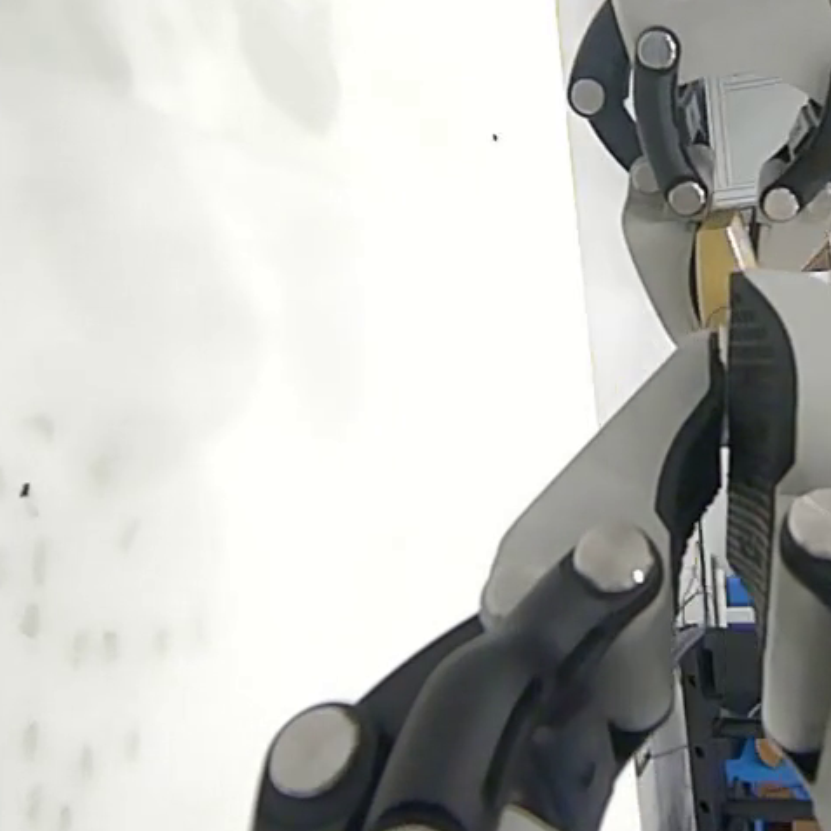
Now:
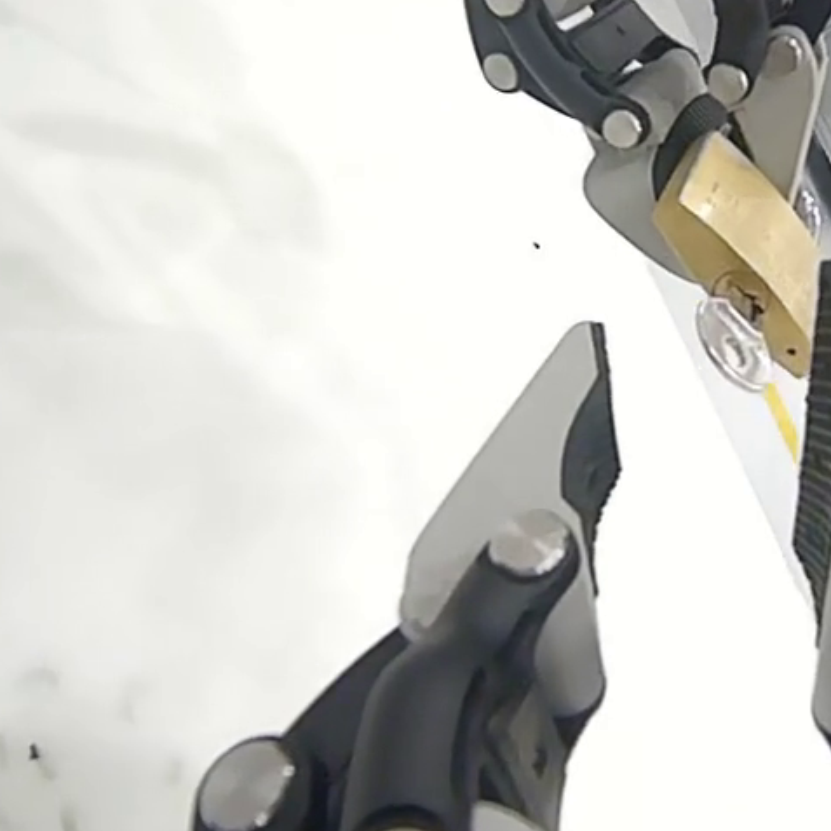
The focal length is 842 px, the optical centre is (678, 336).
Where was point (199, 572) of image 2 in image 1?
[179, 363]
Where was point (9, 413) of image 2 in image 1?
[54, 168]
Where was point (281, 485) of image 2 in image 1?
[258, 303]
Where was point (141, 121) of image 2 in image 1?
out of view
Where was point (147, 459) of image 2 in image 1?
[158, 247]
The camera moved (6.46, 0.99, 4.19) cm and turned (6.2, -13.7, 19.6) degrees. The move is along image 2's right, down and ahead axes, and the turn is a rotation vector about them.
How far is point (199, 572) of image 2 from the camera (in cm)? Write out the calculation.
Match in image 1: (179, 363)
Lens distortion: too large to triangulate
Depth ≈ 24.0 cm
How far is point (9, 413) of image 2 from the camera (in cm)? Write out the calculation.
Match in image 1: (54, 168)
Lens distortion: too large to triangulate
Depth ≈ 21.8 cm
